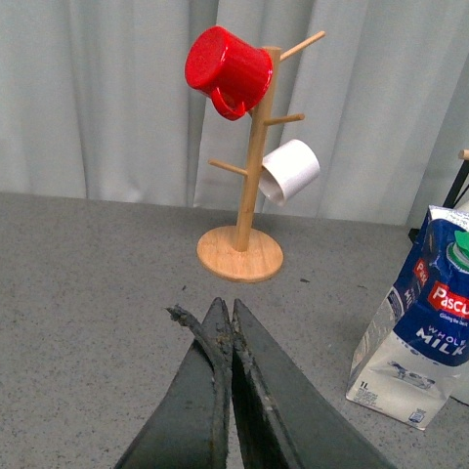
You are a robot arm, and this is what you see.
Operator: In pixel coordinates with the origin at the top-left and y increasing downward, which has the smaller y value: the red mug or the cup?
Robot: The red mug
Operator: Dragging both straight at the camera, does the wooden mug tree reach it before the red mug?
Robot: No
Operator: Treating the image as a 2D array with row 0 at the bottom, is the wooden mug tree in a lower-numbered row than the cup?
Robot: Yes
